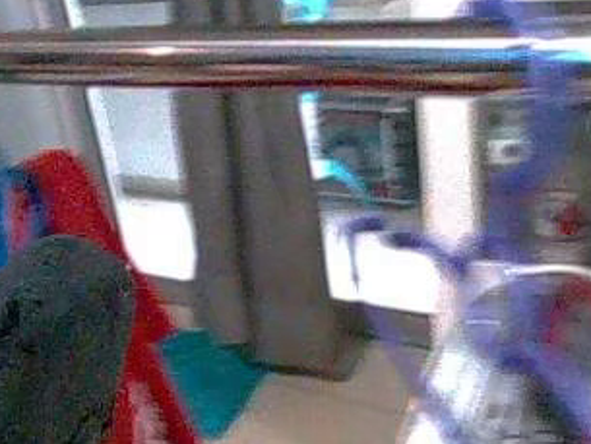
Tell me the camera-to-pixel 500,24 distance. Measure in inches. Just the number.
8.1
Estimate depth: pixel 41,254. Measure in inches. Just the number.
3.6
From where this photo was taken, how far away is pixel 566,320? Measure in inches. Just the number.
13.6
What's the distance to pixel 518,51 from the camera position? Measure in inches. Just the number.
7.9
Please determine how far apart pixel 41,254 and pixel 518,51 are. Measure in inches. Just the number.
5.8
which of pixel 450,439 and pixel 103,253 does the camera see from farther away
pixel 450,439
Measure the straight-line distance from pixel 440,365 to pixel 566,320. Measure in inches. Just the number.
2.7
